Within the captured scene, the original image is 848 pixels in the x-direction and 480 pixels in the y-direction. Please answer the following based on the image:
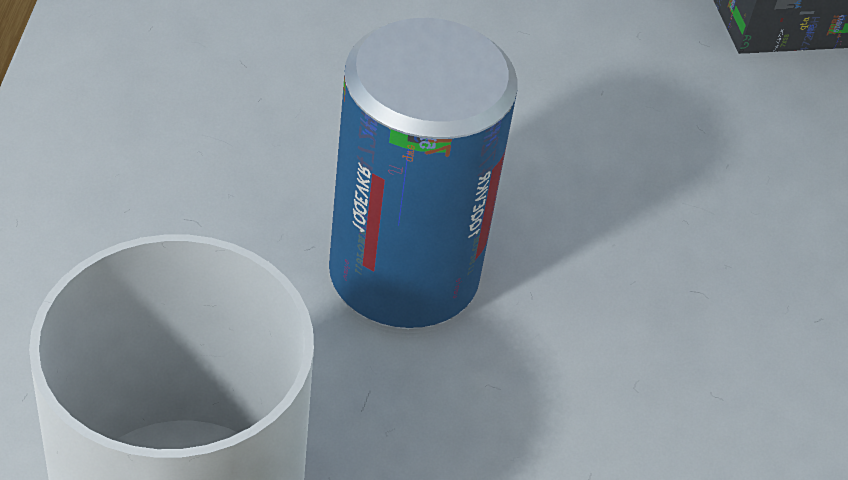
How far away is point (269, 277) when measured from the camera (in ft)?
1.69

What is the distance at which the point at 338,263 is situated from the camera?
0.63 m

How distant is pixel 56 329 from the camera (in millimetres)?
505

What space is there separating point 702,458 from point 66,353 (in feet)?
0.85

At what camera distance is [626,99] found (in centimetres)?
75.4

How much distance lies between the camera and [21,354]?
615mm

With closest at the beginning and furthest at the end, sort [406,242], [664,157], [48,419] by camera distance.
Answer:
[48,419] < [406,242] < [664,157]

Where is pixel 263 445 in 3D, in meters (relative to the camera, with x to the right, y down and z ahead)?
(-0.051, 0.065, 0.478)

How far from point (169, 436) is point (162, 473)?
12.7 centimetres

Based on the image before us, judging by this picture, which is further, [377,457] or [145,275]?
[377,457]

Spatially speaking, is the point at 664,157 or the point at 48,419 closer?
the point at 48,419

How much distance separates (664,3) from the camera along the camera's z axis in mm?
807

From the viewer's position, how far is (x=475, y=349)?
640 millimetres

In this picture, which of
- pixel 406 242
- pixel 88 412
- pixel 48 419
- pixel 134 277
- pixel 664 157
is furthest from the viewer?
pixel 664 157

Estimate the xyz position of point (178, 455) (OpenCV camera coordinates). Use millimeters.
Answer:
(-75, 66, 461)

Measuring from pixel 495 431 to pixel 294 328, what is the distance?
5.23 inches

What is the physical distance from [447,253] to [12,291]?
18.5 centimetres

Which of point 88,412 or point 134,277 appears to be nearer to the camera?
point 134,277

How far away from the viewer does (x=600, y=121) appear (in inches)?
29.18

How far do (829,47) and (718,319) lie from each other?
205 mm

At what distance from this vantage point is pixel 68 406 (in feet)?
1.77

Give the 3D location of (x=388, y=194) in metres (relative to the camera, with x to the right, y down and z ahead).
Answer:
(-0.014, -0.017, 0.581)

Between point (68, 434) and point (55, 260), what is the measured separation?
0.638 feet
